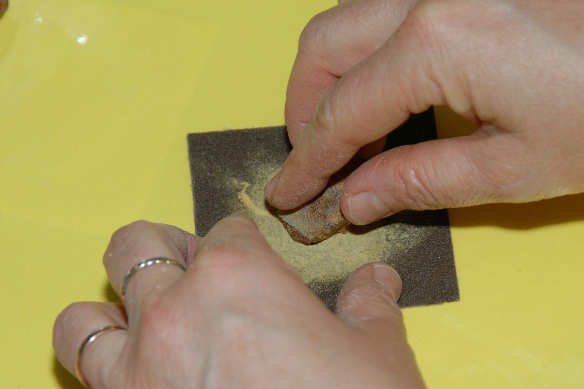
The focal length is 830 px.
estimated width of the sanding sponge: 8.0 cm
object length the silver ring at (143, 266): 1.7 cm
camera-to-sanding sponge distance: 28.8 cm
